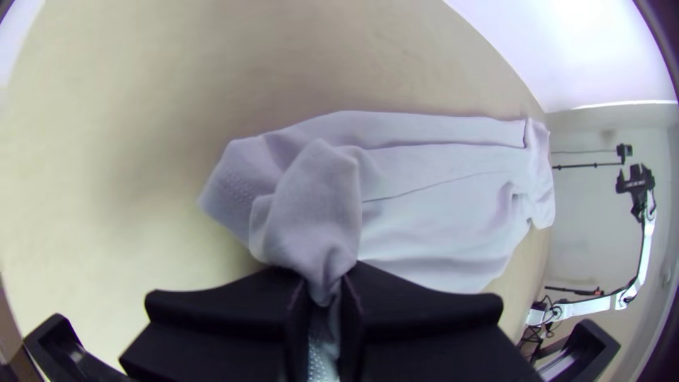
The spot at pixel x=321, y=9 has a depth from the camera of 134 millimeters.
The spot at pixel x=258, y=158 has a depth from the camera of 111 millimeters.
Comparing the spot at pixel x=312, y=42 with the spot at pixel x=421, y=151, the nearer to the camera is the spot at pixel x=312, y=42.
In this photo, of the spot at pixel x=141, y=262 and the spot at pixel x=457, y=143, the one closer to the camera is the spot at pixel x=141, y=262.
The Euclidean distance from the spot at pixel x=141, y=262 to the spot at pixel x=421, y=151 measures 182 millimeters.
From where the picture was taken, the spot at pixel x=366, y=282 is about 66 millimeters away.
